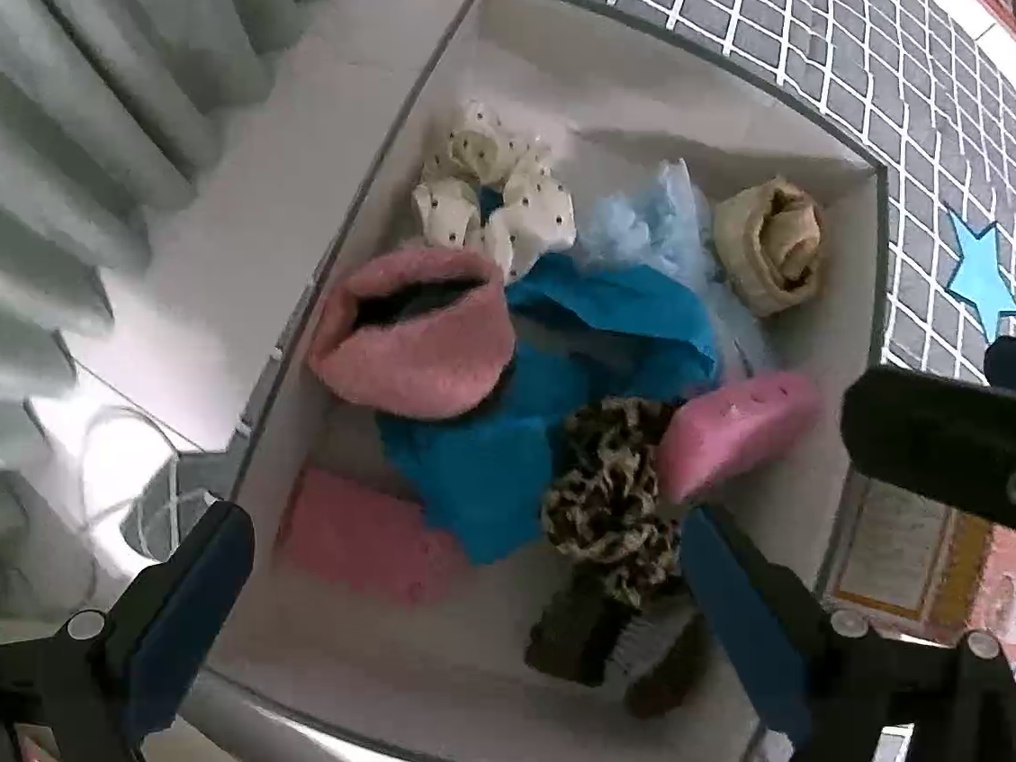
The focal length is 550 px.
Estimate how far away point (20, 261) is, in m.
0.542
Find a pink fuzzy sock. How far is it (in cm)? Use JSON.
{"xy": [411, 344], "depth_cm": 16.0}
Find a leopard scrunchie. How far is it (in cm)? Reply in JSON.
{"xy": [611, 497], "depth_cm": 17.9}
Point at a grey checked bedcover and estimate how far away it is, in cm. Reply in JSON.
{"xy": [840, 10], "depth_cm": 32.4}
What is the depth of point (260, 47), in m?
0.831
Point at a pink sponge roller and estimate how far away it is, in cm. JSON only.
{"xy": [735, 430], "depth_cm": 18.1}
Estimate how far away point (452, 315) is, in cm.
15.7
